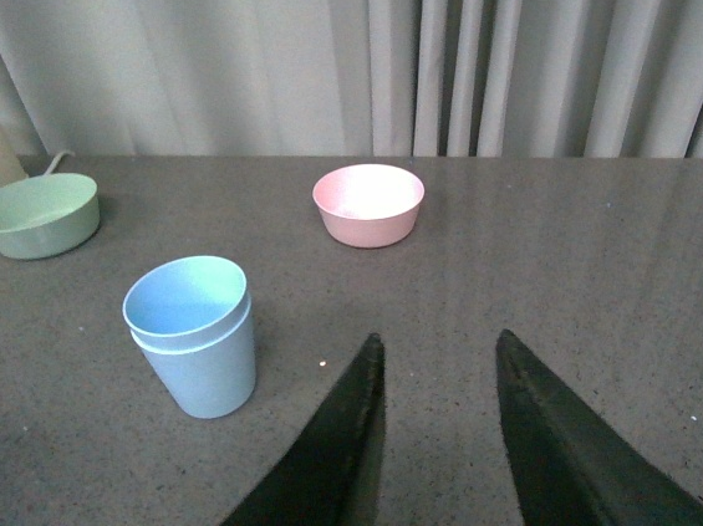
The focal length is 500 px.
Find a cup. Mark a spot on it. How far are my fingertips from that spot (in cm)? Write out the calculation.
Where the fingertips would meet: at (437, 344), depth ~ 10.0 cm
Cup: at (187, 311), depth ~ 35.7 cm
Forward = object depth - fingertip depth = 35.7 - 10.0 = 25.7 cm
Right of the fingertips ~ -16.1 cm
Down from the fingertips ~ 3.4 cm
Distance = sqrt(forward**2 + right**2 + down**2) = sqrt(25.7**2 + (-16.1)**2 + 3.4**2) = 30.5 cm
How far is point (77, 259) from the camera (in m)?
0.500
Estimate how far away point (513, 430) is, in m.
0.088
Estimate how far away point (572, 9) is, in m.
0.596
